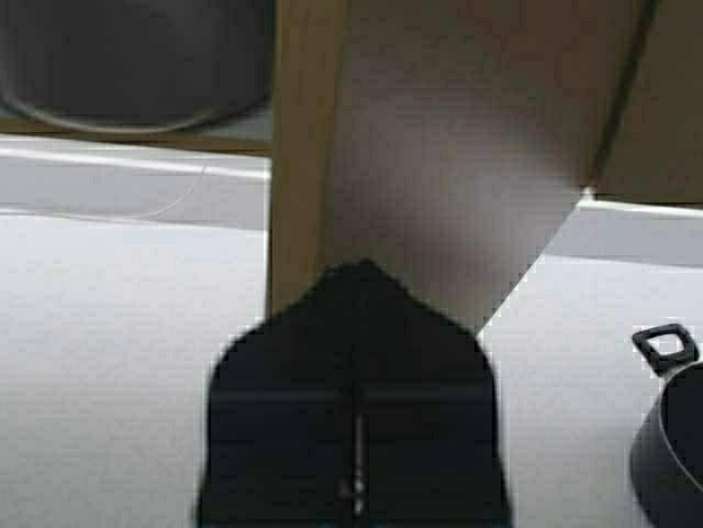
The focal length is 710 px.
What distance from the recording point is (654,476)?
672 mm

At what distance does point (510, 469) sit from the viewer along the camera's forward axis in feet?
2.345

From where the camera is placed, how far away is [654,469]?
672mm

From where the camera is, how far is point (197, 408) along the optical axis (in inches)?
28.60

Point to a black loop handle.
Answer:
(664, 347)
